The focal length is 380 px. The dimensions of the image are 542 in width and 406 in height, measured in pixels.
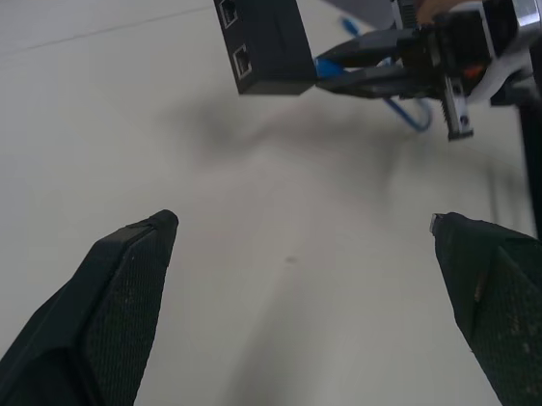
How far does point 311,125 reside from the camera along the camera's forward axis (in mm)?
326

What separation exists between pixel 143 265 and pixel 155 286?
0.036 ft

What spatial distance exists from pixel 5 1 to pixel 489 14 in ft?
1.113

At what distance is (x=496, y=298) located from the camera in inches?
2.84

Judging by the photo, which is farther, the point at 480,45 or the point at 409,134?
the point at 409,134

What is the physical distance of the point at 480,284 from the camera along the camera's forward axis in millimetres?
77

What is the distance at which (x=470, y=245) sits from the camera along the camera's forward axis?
0.082 metres

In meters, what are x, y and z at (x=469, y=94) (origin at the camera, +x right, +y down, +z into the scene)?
(0.127, -0.069, 0.240)

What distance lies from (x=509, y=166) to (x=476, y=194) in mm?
98

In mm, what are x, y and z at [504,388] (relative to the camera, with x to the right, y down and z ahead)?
(44, 35, 71)

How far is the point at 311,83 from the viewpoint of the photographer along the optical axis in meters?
0.214

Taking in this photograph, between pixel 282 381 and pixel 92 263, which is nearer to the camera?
pixel 92 263

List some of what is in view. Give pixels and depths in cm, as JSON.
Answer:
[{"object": "box", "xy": [261, 35], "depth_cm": 19.4}]

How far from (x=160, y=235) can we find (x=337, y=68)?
0.177 metres

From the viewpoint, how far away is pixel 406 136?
37.8 cm

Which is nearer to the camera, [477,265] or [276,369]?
[477,265]

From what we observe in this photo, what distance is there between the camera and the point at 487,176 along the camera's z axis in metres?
0.396

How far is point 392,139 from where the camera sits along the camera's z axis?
364mm
